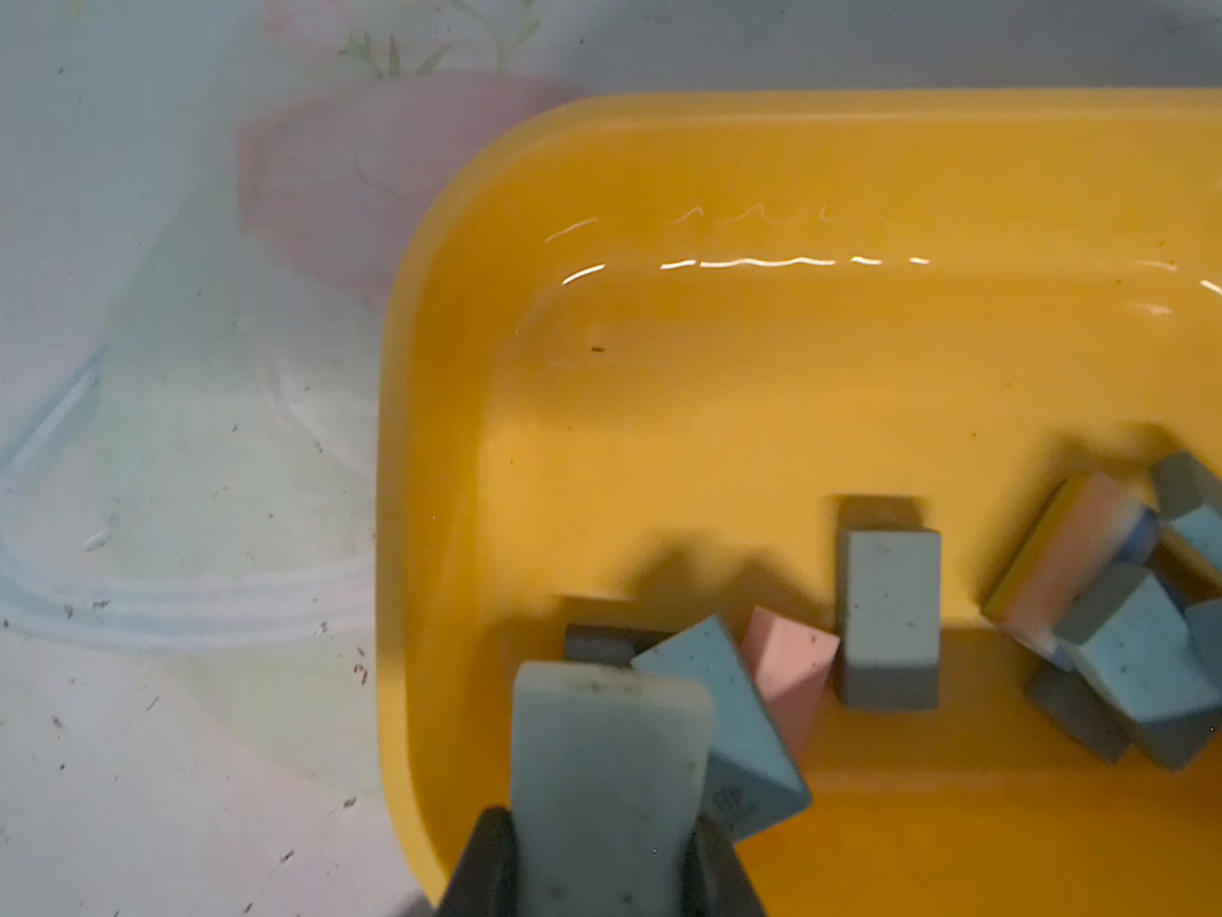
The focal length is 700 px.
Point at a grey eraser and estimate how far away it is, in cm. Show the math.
Location: (886, 558)
Opposite edges: (888, 710), (891, 531)
Span in the image = √((891 - 888)² + (710 - 531)²) = 179 px
Real span ≈ 4.4 cm
Distance = focal length × real span / span in the image = 700 × 4.4 / 179 = 17.2 cm
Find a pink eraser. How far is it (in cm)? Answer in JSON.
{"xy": [789, 653], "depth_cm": 17.6}
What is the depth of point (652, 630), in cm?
18.9
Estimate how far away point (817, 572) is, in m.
0.190
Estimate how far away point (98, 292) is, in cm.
20.1
